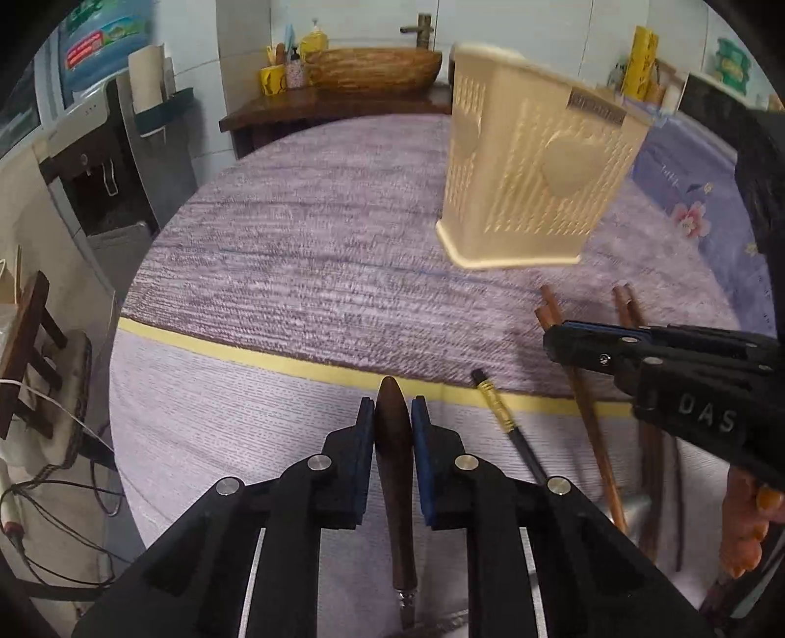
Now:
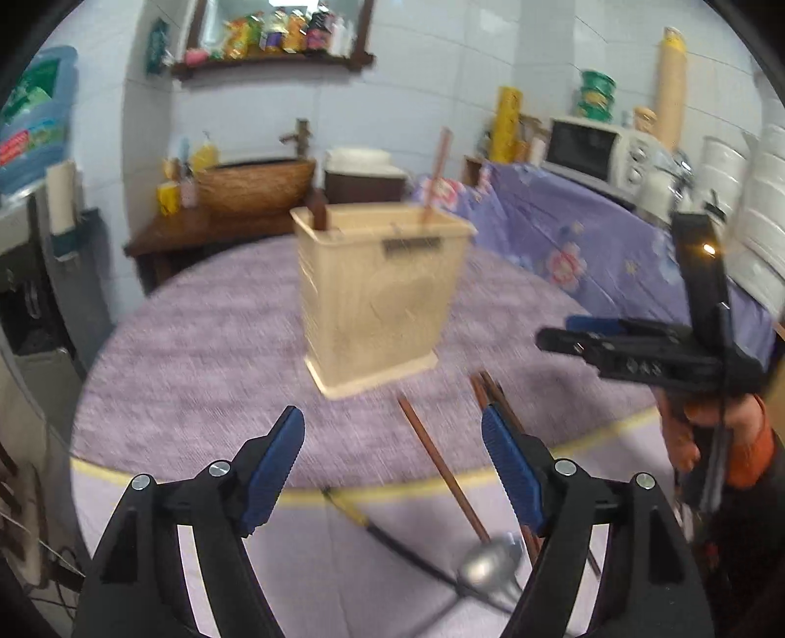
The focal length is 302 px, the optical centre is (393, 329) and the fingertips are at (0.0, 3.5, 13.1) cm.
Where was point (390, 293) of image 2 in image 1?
[563, 158]
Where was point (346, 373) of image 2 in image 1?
[488, 244]
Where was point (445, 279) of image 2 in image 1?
[616, 168]
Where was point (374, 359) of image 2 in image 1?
[524, 236]
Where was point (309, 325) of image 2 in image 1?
[453, 178]
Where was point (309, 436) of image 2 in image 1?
[434, 309]
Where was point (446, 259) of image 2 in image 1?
[625, 142]
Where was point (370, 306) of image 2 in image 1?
[539, 165]
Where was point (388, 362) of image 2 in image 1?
[534, 247]
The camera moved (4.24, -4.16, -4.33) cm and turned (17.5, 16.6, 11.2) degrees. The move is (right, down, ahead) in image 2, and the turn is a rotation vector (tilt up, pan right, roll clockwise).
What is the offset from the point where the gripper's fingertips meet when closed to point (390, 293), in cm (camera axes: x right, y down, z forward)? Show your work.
In image 1: (563, 158)
Lens distortion: too large to triangulate
Depth ≈ 23.3 cm
Right of the camera = (x − centre x) × depth ÷ focal length = (390 − 393) × 23.3 ÷ 302 = -0.2 cm
Down from the camera = (y − centre y) × depth ÷ focal length = (293 − 329) × 23.3 ÷ 302 = -2.8 cm
Offset = (right, down, depth) − fingertips = (-0.2, -2.8, 23.3) − (0.0, 3.5, 13.1) = (-0.2, -6.3, 10.2) cm
Is that point where the fingertips would close? no
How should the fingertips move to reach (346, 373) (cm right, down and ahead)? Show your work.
In image 1: (488, 244)
Lens distortion: too large to triangulate
Depth ≈ 26.8 cm
Right of the camera = (x − centre x) × depth ÷ focal length = (346 − 393) × 26.8 ÷ 302 = -4.2 cm
Down from the camera = (y − centre y) × depth ÷ focal length = (373 − 329) × 26.8 ÷ 302 = 3.9 cm
Offset = (right, down, depth) − fingertips = (-4.2, 3.9, 26.8) − (0.0, 3.5, 13.1) = (-4.2, 0.4, 13.7) cm
Is that point where the fingertips would close? no
